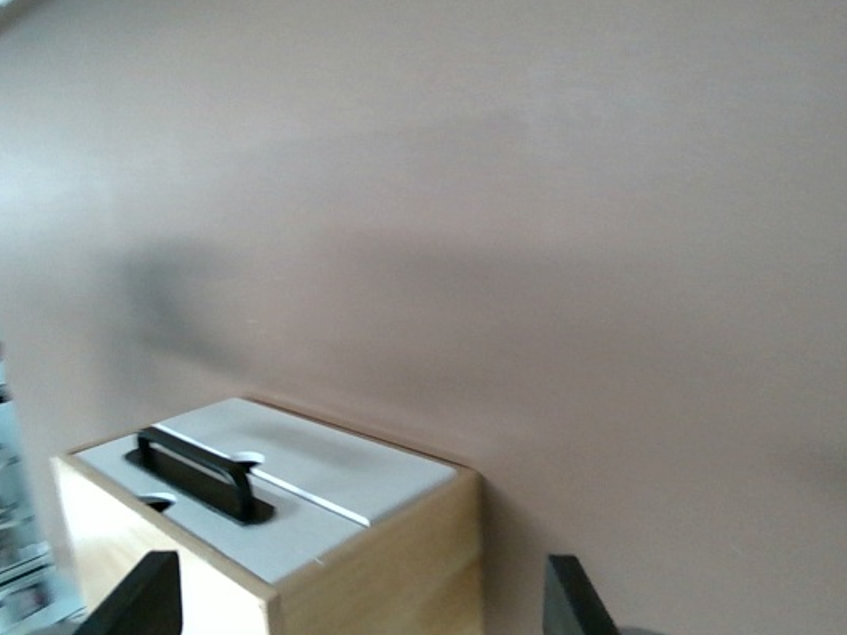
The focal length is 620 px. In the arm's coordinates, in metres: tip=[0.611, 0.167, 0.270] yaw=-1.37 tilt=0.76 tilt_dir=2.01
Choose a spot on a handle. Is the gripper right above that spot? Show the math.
Handle: at (216, 479)
Going straight down, the gripper lands at: (704, 346)
Gap right in the image ~ -0.284 m
Gap up in the image ~ -0.122 m
Image right, in the arm's axes = (cos(yaw), sin(yaw)) = (cos(-1.37), sin(-1.37)) = (0.199, -0.980)
Image up, in the arm's axes = (-sin(yaw), cos(yaw)) = (0.980, 0.199)
Move = gap right * image right + gap up * image up = -0.284 * (0.199, -0.980) + (-0.122) * (0.980, 0.199) = (-0.176, 0.254) m
Target = tip + move = (0.611, 0.167) + (-0.176, 0.254) = (0.435, 0.421) m
Distance to move = sqrt((-0.176)**2 + 0.254**2) = 0.309 m
Lined up (within 0.02 m)? 0.309 >= 0.02, so no
